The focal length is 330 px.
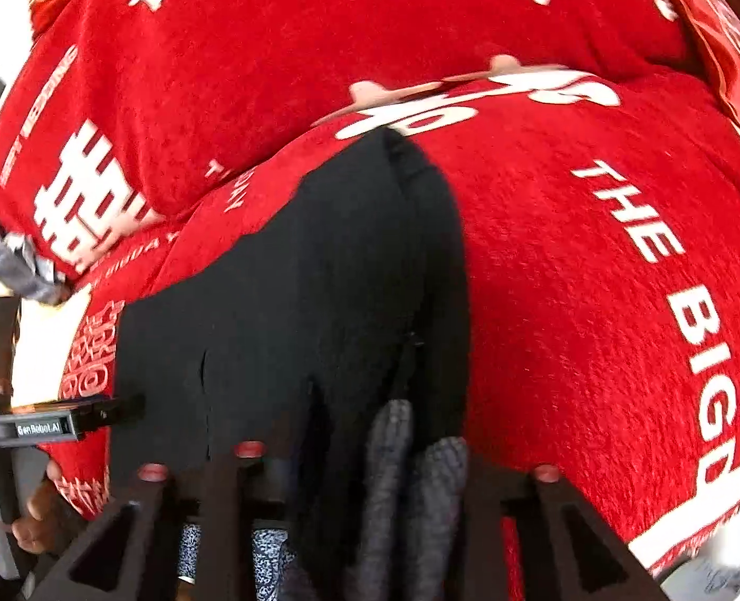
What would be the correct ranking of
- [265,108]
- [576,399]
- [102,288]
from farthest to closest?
[102,288] > [265,108] > [576,399]

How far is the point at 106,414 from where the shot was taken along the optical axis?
0.158 meters

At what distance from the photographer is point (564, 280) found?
0.540ft

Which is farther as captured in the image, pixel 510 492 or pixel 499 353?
pixel 499 353

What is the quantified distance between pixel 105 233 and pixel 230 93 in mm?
437

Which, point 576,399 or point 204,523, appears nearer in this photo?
point 204,523

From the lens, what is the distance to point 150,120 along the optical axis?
37.1 cm

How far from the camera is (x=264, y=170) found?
42.2cm

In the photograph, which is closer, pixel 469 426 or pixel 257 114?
pixel 469 426

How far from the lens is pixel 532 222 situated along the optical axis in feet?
0.634

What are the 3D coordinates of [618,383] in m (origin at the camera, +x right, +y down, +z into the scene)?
(0.127, 0.041, 0.126)

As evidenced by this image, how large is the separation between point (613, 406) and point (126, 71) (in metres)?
0.693

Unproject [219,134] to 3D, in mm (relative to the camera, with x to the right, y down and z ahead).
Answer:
(-216, -245, 393)

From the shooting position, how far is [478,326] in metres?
0.173

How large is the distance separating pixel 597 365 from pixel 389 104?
0.404 metres

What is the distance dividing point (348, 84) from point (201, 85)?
206 millimetres

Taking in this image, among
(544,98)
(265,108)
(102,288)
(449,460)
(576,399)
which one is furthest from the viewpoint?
(102,288)

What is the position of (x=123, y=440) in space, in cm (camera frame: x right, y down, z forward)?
(-18.1, 10.4, 17.3)

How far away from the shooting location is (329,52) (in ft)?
1.042

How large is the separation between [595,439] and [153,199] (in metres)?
0.675

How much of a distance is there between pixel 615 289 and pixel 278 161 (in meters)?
0.415

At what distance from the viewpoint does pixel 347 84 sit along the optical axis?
1.164 ft

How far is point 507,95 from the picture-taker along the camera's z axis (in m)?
0.318
